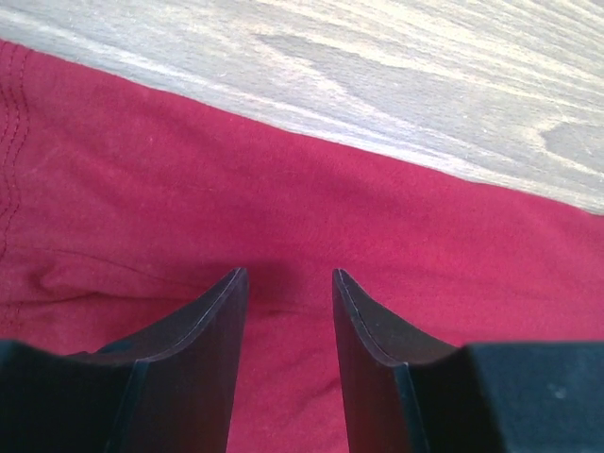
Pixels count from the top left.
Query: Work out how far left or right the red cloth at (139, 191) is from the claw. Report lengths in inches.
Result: 2.6 inches to the left.
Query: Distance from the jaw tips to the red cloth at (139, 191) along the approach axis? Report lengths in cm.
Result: About 3.4 centimeters.
